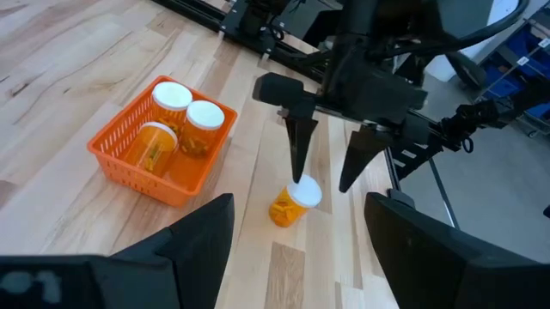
Looking at this image, would you say the white cap seen at <173, 97> sits to the right of the gripper? Write 1 for yes and 0 for no.
0

Say whether the pill bottle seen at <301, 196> appears up or down from the white cap seen at <173, 97> in the image.
down

Quick question: if the gripper goes left, does it move toward the orange basket seen at <174, 187>? Write 1 for yes and 0 for no.
1

In the photo, is the pill bottle right or left of the white cap seen at <173, 97>?
right

